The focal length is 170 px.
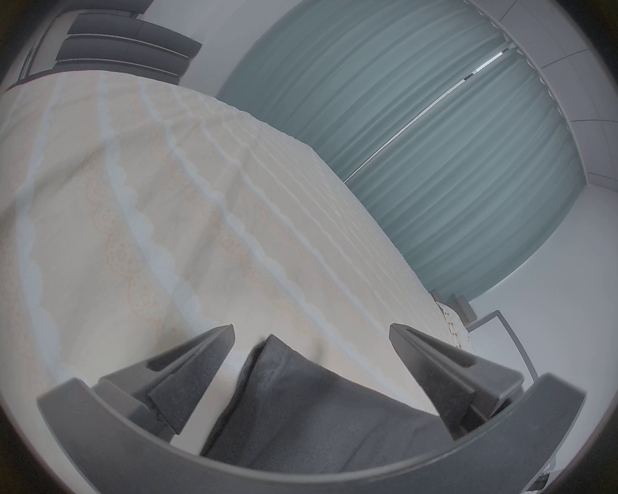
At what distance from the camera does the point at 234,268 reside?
0.402ft

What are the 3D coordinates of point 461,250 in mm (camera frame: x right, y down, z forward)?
(1310, 33, 1163)

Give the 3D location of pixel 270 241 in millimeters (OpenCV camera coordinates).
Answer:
(-39, -6, 173)

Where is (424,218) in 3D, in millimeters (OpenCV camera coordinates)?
(897, -222, 1160)

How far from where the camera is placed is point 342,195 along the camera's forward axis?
634 mm

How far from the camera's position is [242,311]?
0.107m

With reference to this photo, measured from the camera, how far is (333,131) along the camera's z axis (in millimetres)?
1125

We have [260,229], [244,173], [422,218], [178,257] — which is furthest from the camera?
[422,218]

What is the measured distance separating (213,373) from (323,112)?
59.21 inches

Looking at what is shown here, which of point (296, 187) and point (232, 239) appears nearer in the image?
point (232, 239)

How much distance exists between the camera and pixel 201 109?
241mm

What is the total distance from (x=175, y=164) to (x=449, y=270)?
5.979ft

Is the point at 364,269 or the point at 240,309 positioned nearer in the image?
the point at 240,309

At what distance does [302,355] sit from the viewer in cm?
11.8

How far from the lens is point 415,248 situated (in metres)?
1.270

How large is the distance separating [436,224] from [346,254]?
4.209 ft

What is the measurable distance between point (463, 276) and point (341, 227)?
1.669 meters

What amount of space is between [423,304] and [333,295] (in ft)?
2.105

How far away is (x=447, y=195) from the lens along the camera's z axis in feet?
3.423

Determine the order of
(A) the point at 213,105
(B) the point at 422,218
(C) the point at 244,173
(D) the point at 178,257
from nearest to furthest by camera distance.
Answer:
(D) the point at 178,257, (C) the point at 244,173, (A) the point at 213,105, (B) the point at 422,218

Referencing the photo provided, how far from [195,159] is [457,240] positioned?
1.688 metres

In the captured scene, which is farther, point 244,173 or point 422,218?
point 422,218

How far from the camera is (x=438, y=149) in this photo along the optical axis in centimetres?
94.2
